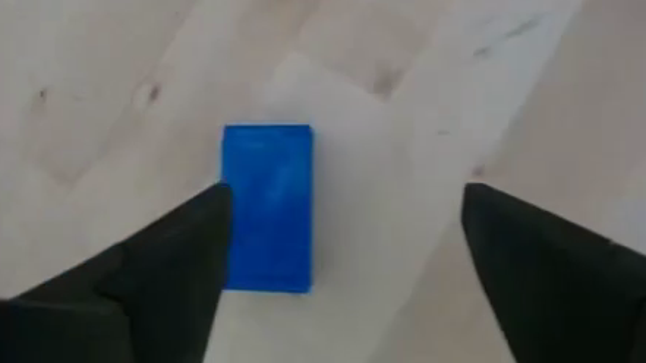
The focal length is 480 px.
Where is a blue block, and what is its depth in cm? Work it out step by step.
Position in the image: (265, 207)
Opposite edges: (267, 125), (267, 290)
Size in pixels = 290 - 125 = 165 px
Real size ≈ 6.0 cm
Depth = focal length * real size / size in pixels = 480 * 6.0 / 165 = 17.5 cm
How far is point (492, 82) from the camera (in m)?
0.19
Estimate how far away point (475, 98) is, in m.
0.19
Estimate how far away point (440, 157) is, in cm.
18.8
